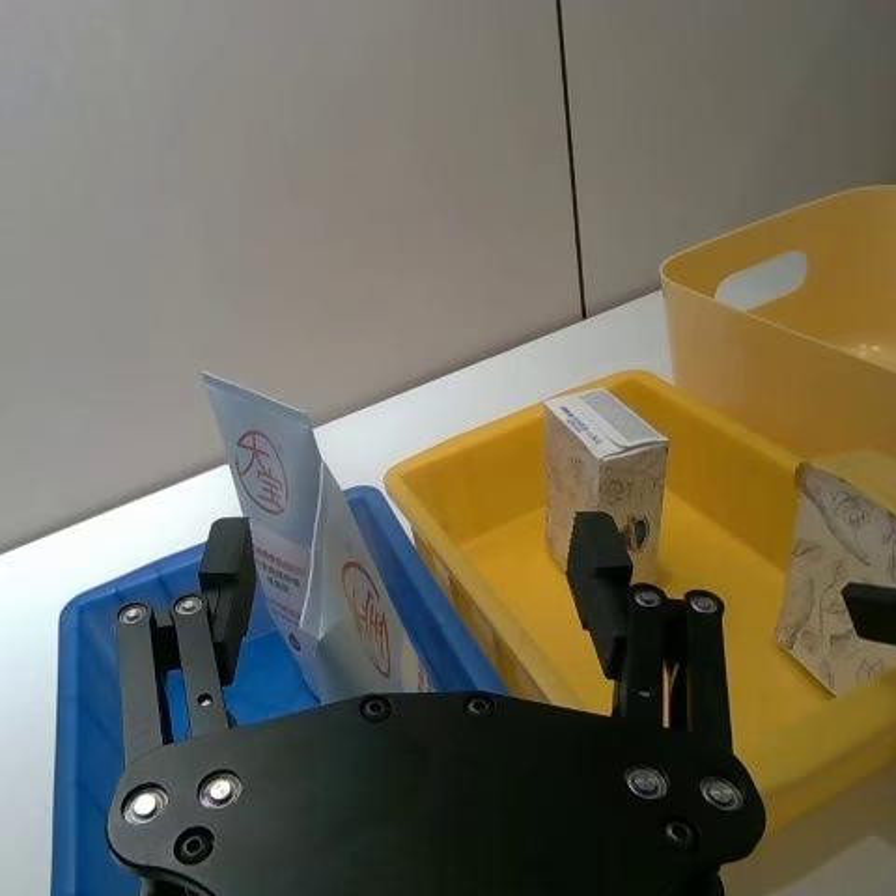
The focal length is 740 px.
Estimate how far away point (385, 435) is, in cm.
56.7
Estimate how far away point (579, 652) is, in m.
0.364
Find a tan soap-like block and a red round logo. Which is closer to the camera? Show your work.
Tan soap-like block: pixel (605, 456), depth ≈ 32.5 cm
Red round logo: pixel (258, 462), depth ≈ 27.8 cm
Comparison: 27.8 < 32.5
Closer to the camera: red round logo
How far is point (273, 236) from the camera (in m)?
0.532
